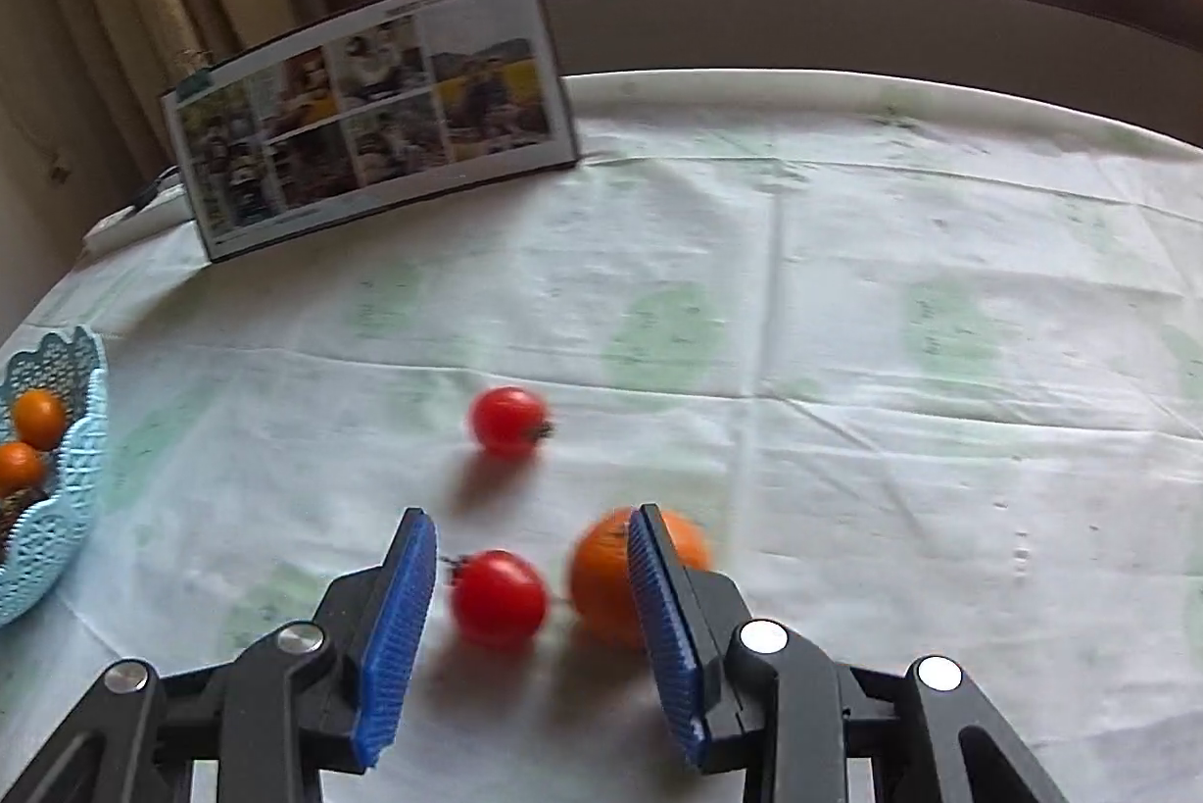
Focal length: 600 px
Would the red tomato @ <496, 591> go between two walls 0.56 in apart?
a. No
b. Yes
a
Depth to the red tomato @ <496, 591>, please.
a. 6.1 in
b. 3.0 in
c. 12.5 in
a
